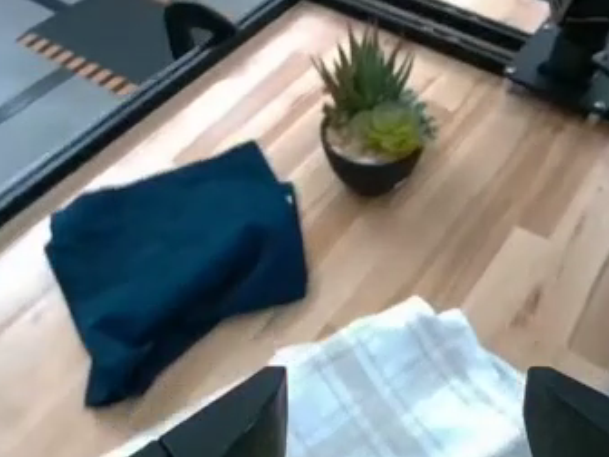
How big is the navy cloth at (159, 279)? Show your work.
True size ≈ 20.9 cm
Opposite edges: (69, 308), (299, 235)
Size in pixels = √((299 - 69)² + (308 - 235)²) = 241 px
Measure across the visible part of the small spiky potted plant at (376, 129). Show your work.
True size ≈ 14.8 cm
Opposite edges: (348, 40), (395, 185)
Size in pixels = √((395 - 348)² + (185 - 40)²) = 152 px
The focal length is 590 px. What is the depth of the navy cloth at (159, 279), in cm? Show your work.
Depth = focal length × true size / size in pixels = 590 × 20.9 / 241 = 51.2 cm
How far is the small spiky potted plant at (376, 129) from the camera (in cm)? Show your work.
Depth = focal length × true size / size in pixels = 590 × 14.8 / 152 = 57.4 cm
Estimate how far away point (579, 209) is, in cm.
59.0
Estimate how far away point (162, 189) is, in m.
0.585
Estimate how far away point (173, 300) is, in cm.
47.6
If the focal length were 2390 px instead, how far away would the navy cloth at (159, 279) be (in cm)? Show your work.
Depth = focal length × true size / size in pixels = 2390 × 20.9 / 241 = 207.3 cm
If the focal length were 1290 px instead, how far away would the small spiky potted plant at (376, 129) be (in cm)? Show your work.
Depth = focal length × true size / size in pixels = 1290 × 14.8 / 152 = 125.6 cm
